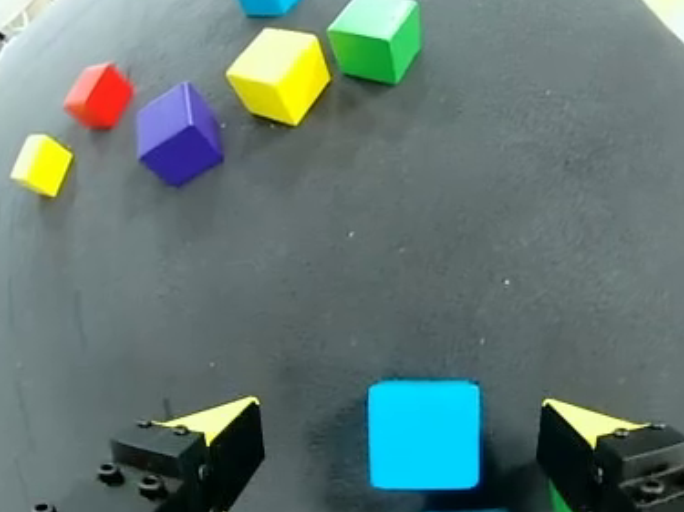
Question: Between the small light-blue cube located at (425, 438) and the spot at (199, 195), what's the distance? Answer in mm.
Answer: Straight line: 140 millimetres.

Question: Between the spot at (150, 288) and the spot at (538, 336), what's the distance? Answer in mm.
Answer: Straight line: 165 millimetres.

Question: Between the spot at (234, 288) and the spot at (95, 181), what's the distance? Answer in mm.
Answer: Straight line: 127 millimetres.

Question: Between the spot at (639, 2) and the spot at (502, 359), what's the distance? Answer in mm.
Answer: Straight line: 250 millimetres.

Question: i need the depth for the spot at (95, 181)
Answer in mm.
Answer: It's 194 millimetres away.

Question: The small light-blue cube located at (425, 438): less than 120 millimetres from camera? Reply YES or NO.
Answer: YES.

